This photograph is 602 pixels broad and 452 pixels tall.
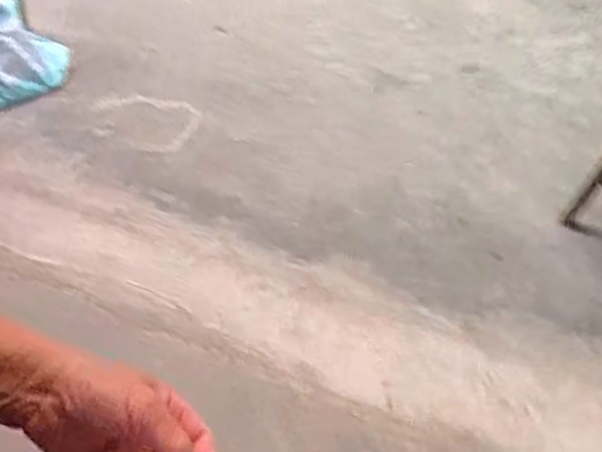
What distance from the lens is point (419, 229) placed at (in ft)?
4.627

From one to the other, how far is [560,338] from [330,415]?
1.477 ft

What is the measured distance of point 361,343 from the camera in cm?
109.7

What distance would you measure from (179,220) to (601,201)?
0.881 metres

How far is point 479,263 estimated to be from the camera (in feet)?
4.417

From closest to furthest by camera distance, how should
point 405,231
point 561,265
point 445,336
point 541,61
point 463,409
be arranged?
point 463,409
point 445,336
point 561,265
point 405,231
point 541,61

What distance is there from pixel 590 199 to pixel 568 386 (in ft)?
1.472

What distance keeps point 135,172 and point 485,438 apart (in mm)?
996

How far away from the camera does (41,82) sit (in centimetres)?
169.7

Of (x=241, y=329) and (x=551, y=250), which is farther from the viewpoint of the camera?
(x=551, y=250)

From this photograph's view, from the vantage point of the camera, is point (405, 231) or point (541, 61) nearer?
point (405, 231)

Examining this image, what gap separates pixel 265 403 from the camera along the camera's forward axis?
0.937m

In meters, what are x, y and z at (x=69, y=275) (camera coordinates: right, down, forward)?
(-0.440, 0.095, 1.156)

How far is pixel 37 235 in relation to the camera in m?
1.265

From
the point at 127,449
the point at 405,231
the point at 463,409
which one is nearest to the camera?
the point at 127,449

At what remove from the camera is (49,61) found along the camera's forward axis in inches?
66.50

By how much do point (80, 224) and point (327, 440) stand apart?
762 mm

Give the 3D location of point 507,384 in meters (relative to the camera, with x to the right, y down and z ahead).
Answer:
(0.335, 0.258, 1.031)

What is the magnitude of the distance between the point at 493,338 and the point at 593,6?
4.373 feet

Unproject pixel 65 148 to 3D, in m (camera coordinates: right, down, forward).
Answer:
(-0.632, -0.209, 1.627)

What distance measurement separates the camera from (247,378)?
3.226ft

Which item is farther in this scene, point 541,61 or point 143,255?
point 541,61

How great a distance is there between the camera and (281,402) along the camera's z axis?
0.942 metres
